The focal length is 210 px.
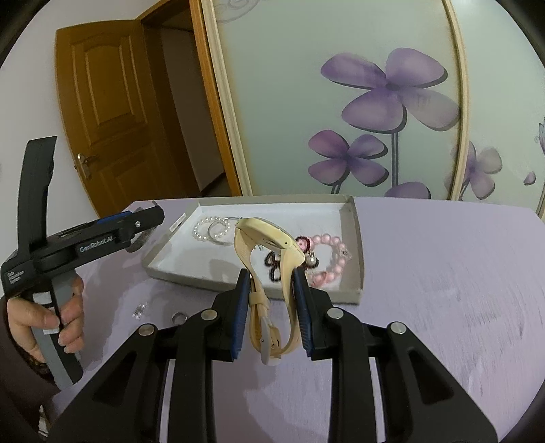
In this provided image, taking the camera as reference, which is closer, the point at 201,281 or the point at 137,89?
the point at 201,281

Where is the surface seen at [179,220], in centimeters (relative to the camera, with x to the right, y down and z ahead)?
(-17.7, -0.5, 37.5)

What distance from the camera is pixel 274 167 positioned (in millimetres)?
787

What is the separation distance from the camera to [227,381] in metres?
0.159

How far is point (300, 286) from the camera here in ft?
0.328

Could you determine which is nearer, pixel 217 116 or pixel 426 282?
pixel 426 282

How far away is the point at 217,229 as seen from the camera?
0.359m

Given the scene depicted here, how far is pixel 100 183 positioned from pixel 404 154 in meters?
1.630

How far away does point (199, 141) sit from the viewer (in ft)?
6.673

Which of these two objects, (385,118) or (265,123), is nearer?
(385,118)

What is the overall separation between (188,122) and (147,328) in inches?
86.45

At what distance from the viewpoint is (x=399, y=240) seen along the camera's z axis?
0.265 meters

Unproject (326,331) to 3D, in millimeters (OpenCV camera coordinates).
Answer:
(21, 42, 72)

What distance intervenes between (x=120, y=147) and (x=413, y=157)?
1672 millimetres

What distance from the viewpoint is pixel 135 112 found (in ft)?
3.864

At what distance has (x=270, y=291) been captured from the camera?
22.3 centimetres

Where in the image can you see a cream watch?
[272, 259]

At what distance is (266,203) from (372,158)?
474 millimetres
